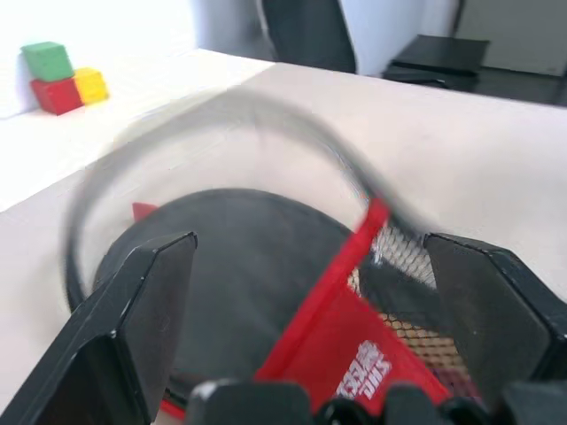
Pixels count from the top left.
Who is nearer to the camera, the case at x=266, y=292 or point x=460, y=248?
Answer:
Point x=460, y=248.
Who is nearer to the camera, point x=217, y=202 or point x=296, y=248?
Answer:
Point x=296, y=248.
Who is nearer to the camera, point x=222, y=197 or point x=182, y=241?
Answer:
Point x=182, y=241.
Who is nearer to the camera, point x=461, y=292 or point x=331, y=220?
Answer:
Point x=461, y=292.
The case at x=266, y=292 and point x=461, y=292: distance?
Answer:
About 0.157 meters.
